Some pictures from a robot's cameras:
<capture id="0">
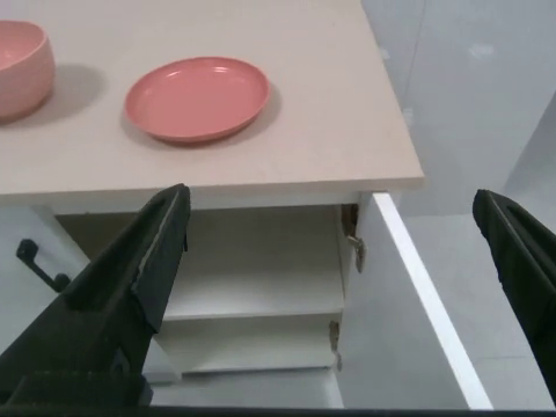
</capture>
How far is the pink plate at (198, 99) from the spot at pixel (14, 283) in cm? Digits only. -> 40.6
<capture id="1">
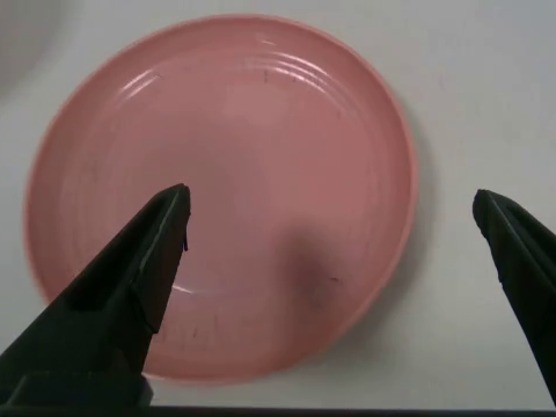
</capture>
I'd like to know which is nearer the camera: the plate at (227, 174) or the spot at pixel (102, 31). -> plate at (227, 174)
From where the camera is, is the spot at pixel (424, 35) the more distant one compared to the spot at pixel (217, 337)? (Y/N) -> Y
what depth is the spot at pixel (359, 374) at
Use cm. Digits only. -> 15.7
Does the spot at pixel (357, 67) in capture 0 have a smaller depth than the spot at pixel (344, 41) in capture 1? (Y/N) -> N
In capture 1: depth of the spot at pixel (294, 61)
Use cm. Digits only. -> 21.1
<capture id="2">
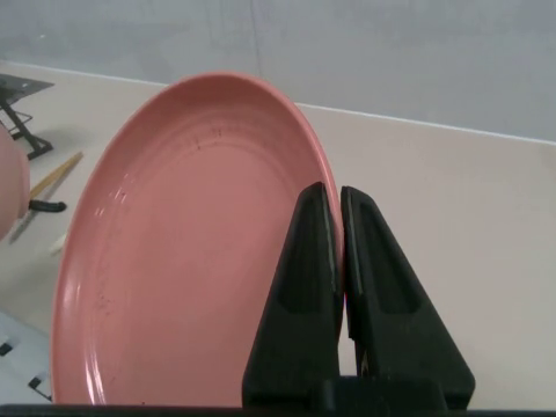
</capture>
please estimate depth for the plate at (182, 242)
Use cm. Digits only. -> 17.7
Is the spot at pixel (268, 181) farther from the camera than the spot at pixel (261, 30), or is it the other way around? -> spot at pixel (261, 30)
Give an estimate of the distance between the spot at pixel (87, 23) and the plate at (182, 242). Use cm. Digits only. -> 100.5
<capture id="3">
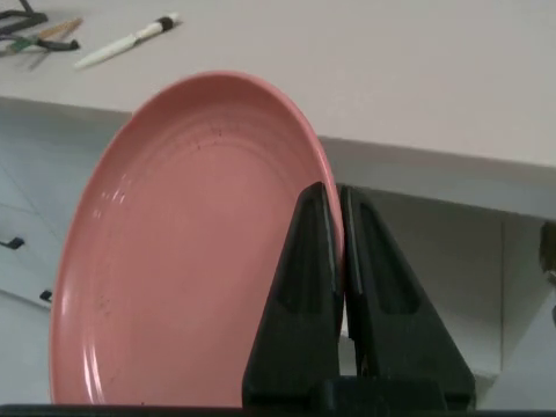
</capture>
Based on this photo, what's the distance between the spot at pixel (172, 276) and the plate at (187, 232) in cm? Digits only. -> 2.1
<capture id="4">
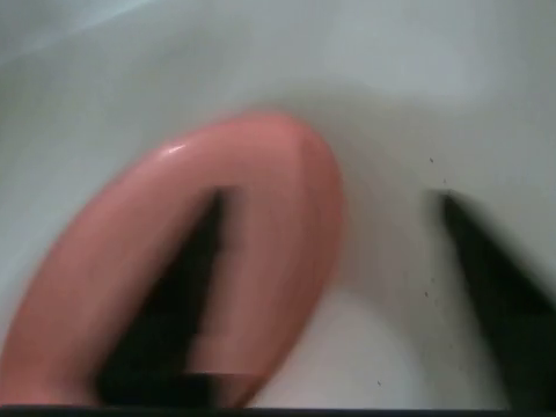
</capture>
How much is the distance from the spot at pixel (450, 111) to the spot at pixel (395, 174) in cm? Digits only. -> 4.3
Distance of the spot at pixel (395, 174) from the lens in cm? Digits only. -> 16.6
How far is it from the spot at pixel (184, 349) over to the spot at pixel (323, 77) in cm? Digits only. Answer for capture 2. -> 65.6
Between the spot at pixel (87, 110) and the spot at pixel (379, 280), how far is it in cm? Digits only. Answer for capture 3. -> 39.8
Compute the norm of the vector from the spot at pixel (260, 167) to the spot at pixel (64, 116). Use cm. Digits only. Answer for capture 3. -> 35.1
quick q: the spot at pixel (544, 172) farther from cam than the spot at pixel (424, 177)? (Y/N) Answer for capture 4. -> N
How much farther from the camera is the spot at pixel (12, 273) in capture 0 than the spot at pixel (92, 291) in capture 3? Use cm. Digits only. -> 37.1
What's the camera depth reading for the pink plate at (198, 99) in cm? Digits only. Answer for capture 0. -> 46.1
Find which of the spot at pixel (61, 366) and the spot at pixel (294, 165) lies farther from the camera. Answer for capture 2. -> spot at pixel (61, 366)
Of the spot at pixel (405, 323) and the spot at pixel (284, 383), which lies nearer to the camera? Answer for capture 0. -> spot at pixel (405, 323)
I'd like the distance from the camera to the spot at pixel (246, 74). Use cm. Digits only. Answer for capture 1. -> 21.7
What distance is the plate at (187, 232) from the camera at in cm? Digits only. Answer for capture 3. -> 17.8
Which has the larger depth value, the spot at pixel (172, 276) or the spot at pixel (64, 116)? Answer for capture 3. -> spot at pixel (64, 116)
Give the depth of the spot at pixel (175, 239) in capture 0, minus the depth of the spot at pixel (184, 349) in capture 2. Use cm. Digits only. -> -4.6
